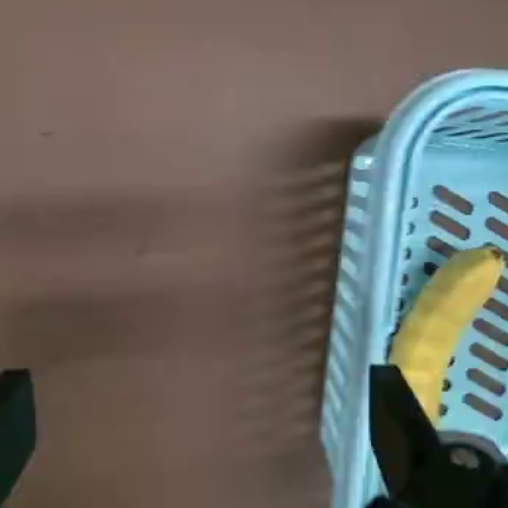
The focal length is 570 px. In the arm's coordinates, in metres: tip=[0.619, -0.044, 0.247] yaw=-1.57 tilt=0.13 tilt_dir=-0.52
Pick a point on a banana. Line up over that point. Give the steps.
Banana: at (446, 307)
Where the gripper would land: (204, 247)
Gap right in the image ≈ 0.152 m
Gap up in the image ≈ -0.033 m
Image right, in the arm's axes = (cos(yaw), sin(yaw)) = (cos(-1.57), sin(-1.57)) = (0.001, -1.000)
Image up, in the arm's axes = (-sin(yaw), cos(yaw)) = (1.000, 0.001)
Move = gap right * image right + gap up * image up = 0.152 * (0.001, -1.000) + (-0.033) * (1.000, 0.001) = (-0.033, -0.152) m
Goal = tip + move = (0.619, -0.044) + (-0.033, -0.152) = (0.586, -0.196) m
Distance to move = sqrt((-0.033)^2 + (-0.152)^2) = 0.156 m
Lined up before the move (within 0.02 m)? 0.156 >= 0.02, so no
